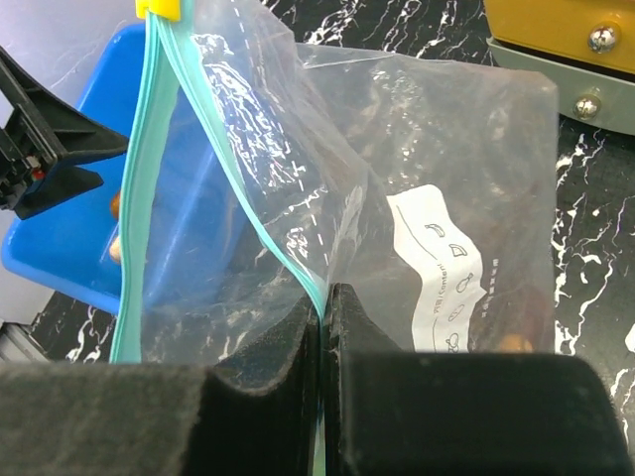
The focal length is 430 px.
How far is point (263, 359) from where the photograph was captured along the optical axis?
8.4 centimetres

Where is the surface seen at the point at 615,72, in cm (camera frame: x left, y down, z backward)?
(-25.3, -14.0, -34.5)

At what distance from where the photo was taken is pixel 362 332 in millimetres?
98

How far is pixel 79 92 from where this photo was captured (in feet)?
2.297

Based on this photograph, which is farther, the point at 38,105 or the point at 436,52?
the point at 436,52

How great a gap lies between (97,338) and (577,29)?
686 mm

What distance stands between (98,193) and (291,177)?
2.046 ft

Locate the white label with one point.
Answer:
[444, 268]

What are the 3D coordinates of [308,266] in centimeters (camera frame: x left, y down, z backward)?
(0.2, 0.8, -12.3)

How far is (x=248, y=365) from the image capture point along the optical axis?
0.081m

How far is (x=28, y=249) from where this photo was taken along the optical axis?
597 mm

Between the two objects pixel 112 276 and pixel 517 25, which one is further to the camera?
pixel 112 276

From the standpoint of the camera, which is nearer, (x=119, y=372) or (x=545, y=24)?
(x=119, y=372)

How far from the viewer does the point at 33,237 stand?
1.992ft

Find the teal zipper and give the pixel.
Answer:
(142, 178)

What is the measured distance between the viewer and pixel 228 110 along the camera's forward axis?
0.119 meters

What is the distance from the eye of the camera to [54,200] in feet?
1.402

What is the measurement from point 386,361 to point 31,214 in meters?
0.469

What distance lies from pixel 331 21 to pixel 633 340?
1.907 feet
